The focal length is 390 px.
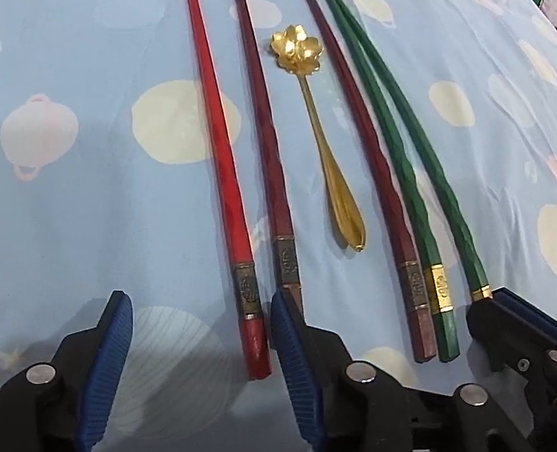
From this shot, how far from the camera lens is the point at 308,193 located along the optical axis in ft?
0.518

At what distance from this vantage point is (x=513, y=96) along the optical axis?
23.8cm

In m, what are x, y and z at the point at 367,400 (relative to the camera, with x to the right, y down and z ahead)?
(0.020, 0.036, 0.074)

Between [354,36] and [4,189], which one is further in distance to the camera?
[354,36]

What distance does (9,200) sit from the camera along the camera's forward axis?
0.400ft

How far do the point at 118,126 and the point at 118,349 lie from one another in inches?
3.67

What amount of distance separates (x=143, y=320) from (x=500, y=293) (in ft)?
0.492

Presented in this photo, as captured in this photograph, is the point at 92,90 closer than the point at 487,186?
Yes

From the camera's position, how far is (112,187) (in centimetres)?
13.6

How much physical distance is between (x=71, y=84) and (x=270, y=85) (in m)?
0.093

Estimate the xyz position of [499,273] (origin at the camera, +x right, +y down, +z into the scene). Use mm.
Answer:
(110, 25, 170)

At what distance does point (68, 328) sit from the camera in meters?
0.112

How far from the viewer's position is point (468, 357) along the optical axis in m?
0.148

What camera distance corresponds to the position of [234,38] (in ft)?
0.607

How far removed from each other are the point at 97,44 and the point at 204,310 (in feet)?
0.450

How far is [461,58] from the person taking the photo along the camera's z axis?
236 millimetres

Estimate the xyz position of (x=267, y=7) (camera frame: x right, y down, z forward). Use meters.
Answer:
(-0.002, -0.126, 0.203)

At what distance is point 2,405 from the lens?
0.186 feet

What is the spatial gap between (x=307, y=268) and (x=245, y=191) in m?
0.038

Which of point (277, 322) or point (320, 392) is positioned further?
point (277, 322)

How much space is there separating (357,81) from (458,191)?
0.077 m

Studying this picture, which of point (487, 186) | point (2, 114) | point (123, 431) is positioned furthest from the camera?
point (487, 186)

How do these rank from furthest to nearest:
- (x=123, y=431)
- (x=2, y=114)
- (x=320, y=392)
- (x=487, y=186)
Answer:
(x=487, y=186), (x=2, y=114), (x=123, y=431), (x=320, y=392)
